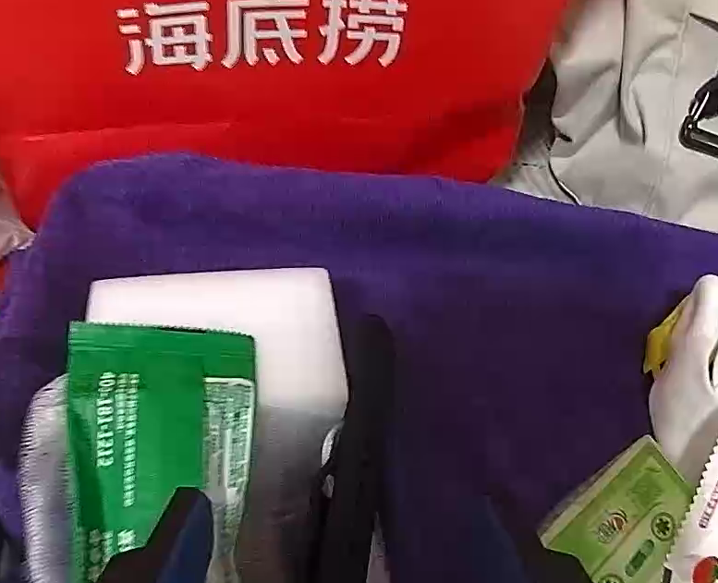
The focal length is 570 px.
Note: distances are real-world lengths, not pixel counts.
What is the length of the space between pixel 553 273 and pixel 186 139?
159 millimetres

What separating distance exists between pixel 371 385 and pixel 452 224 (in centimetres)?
8.2

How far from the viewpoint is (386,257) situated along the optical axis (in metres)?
0.226

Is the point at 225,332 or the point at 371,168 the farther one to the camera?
the point at 371,168

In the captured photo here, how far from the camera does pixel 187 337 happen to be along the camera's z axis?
0.158 metres

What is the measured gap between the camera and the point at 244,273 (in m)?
0.183

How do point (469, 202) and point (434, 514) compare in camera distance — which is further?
point (469, 202)

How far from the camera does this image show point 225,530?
5.08 inches

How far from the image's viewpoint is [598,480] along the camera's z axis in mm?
163

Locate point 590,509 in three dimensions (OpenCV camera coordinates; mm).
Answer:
(72, 65, 156)

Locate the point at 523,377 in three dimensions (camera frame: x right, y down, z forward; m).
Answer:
(0.063, 0.032, 0.208)

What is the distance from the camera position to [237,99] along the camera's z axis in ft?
0.641

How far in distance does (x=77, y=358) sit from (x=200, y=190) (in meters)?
0.085

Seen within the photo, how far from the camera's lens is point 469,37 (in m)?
0.191

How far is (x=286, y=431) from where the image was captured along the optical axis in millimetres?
153

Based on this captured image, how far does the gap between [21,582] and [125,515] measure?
0.138 ft

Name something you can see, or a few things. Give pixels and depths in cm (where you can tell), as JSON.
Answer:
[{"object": "stiff black strap", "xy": [355, 500], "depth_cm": 15.2}, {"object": "purple towel", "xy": [503, 287], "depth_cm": 23.0}, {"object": "glossy green packet", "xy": [161, 500]}, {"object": "white foam block", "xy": [216, 324], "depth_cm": 16.7}]

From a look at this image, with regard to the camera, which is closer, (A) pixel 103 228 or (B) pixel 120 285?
(B) pixel 120 285
